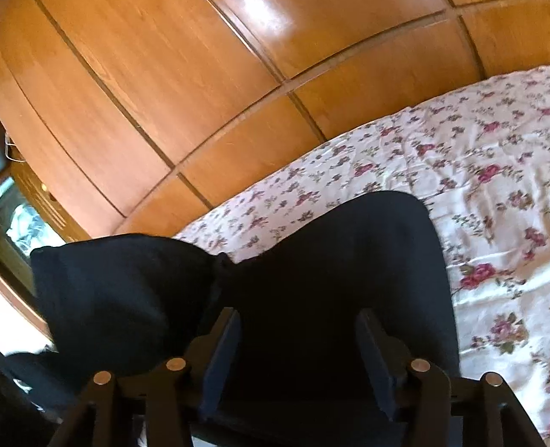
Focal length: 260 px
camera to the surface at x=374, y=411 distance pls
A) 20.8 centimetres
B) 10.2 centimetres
B
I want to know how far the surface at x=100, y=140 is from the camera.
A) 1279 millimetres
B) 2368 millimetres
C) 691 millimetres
C
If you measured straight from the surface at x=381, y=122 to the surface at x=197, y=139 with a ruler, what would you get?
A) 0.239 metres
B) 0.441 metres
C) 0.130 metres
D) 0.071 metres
B
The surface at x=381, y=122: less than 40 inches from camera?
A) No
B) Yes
B
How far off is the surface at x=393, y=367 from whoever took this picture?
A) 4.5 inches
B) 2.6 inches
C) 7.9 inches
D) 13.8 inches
B
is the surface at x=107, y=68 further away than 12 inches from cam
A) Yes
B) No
A
